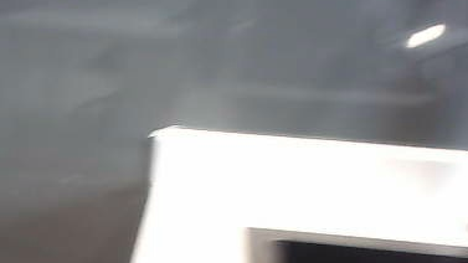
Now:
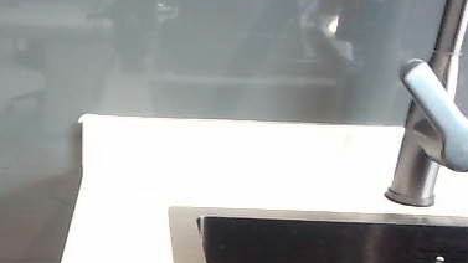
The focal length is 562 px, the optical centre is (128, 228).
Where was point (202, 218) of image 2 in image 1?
[280, 242]
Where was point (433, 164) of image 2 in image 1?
out of view
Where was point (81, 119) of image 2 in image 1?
[155, 133]
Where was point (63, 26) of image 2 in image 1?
[143, 33]
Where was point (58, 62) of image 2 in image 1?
[136, 69]
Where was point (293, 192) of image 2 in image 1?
[372, 217]
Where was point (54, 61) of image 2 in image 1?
[131, 68]
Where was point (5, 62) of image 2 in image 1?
[83, 67]
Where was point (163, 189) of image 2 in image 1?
[233, 204]
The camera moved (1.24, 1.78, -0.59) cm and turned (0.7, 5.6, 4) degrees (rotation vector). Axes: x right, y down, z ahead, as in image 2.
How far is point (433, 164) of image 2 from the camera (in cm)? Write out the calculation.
Match in image 1: out of view, so can't triangulate
Estimated depth ≈ 53.4 cm
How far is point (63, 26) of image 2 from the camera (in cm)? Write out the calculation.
Match in image 1: (143, 33)
Lens distortion: small
Without the rotation = (143, 33) rotated by (-0.7, -5.6, -4) degrees = (75, 41)
Disparity in y = 41 − 26 = 15 px
Pixels from centre = 41 − 228 = -187 px
Depth = (focal length × move down − pixels from centre × move ahead) ÷ disparity = (562 × 1.78 − (-187) × (-0.59)) ÷ 15 = (1000.36 − 110.33) ÷ 15 = 890.03 ÷ 15 = 59.3 cm
